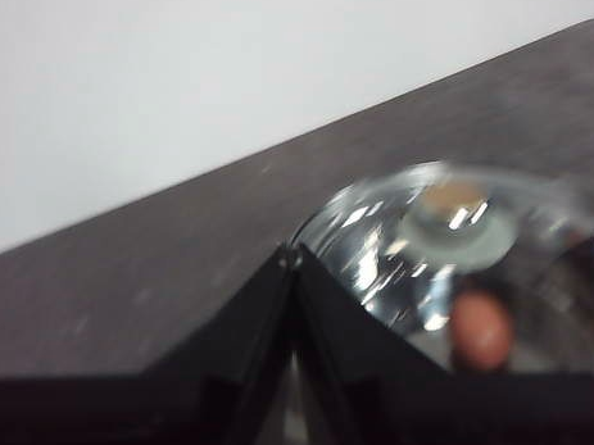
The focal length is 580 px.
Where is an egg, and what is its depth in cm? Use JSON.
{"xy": [480, 327], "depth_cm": 39.2}
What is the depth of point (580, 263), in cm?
41.1
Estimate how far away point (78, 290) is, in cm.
63.6
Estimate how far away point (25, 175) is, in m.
0.699
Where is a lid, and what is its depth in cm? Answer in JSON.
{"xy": [420, 235], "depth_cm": 35.8}
